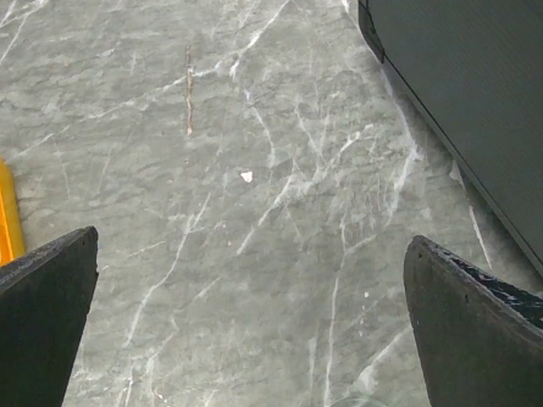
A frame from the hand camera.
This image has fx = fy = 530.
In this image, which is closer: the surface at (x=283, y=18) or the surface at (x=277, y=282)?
The surface at (x=277, y=282).
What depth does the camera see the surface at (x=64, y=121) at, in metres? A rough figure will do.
0.46m.
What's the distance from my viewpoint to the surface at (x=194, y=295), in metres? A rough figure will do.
0.39m.
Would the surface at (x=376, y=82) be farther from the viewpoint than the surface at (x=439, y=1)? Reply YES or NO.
YES.
